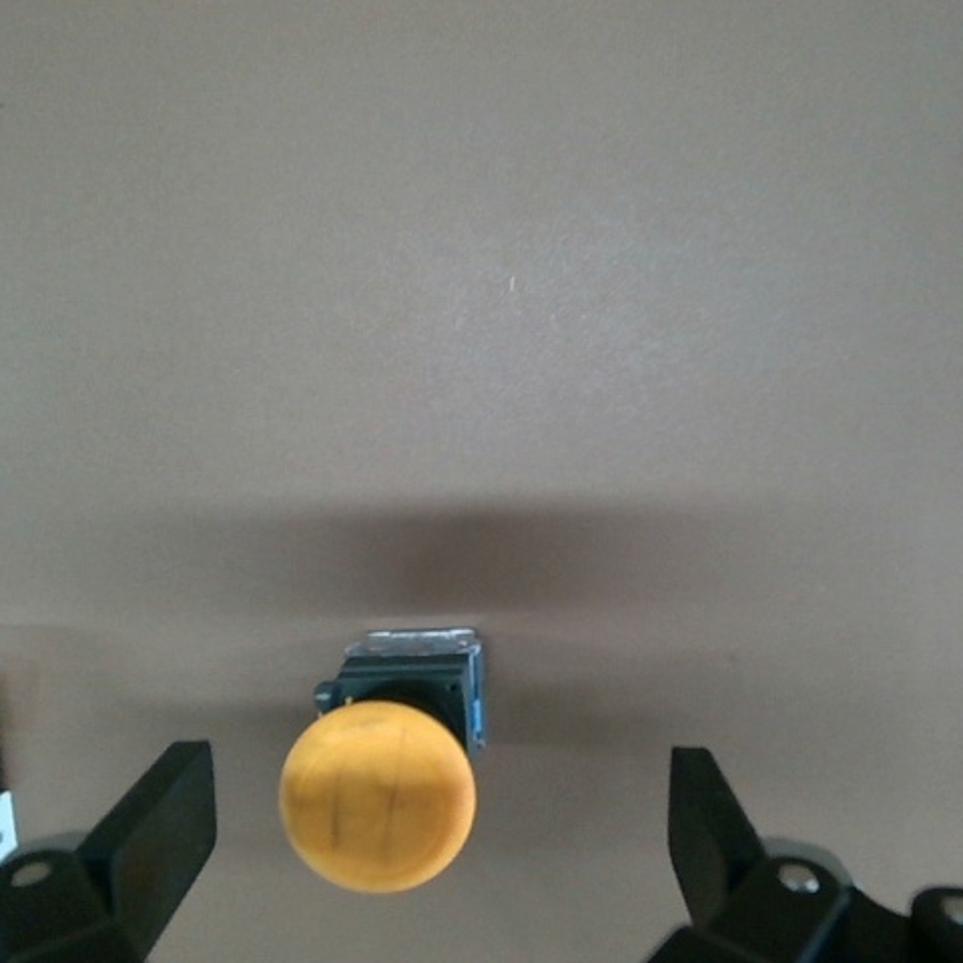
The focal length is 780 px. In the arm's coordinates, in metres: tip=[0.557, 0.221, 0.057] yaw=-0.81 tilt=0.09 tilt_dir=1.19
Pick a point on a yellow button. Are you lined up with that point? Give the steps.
Yellow button: at (378, 799)
Where the gripper would land: (449, 767)
Error right in the picture ~ -0.013 m
Error up in the picture ~ -0.001 m
Picture right, in the arm's axes = (cos(yaw), sin(yaw)) = (cos(-0.81), sin(-0.81)) = (0.689, -0.724)
Picture up, in the arm's axes = (-sin(yaw), cos(yaw)) = (0.724, 0.689)
Move = error right * picture right + error up * picture up = -0.013 * (0.689, -0.724) + (-0.001) * (0.724, 0.689) = (-0.010, 0.009) m
Target = tip + move = (0.557, 0.221) + (-0.010, 0.009) = (0.547, 0.230) m
Length of the move = sqrt((-0.010)**2 + 0.009**2) = 0.013 m
Lined up (within 0.02 m)? 0.013 < 0.02, so yes
